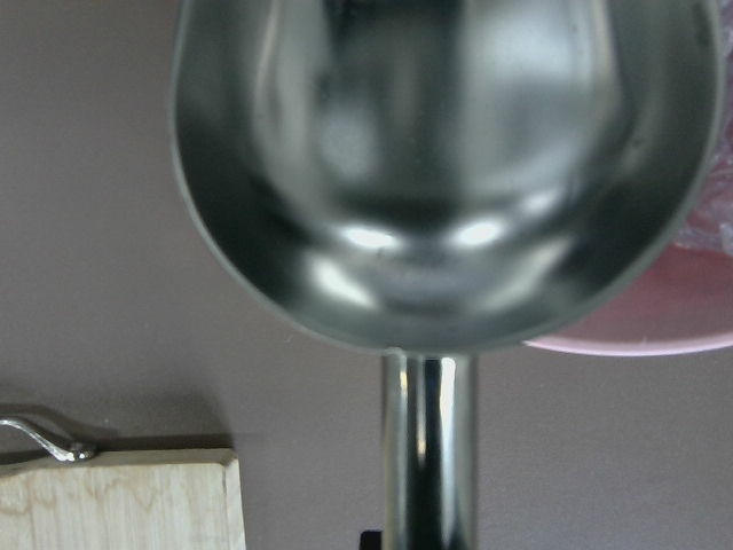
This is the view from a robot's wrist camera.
- distance from camera to the point at (607,144)?
- 12.0 cm
- Estimate the distance from the camera to the point at (136,38).
- 22.0 cm
- Compared with the point at (99,109), is the point at (464,456) farther from the camera?
- No
- what depth is the point at (505,383) at
- 21.8 cm
- The point at (92,266) is how far from the camera?
- 22.7 cm
